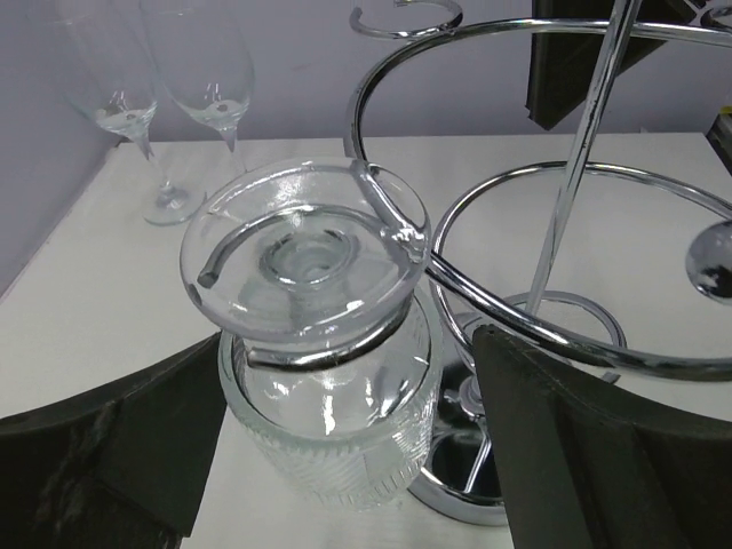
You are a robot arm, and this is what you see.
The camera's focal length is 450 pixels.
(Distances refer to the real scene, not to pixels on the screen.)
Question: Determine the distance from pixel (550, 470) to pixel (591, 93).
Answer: 4 in

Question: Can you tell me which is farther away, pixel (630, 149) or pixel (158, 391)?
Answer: pixel (630, 149)

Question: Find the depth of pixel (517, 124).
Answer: 22 in

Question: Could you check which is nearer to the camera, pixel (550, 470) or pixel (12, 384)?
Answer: pixel (550, 470)

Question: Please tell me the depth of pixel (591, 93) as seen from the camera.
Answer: 5 in

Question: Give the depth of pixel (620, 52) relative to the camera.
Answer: 4 in

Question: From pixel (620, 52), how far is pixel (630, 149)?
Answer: 18 in

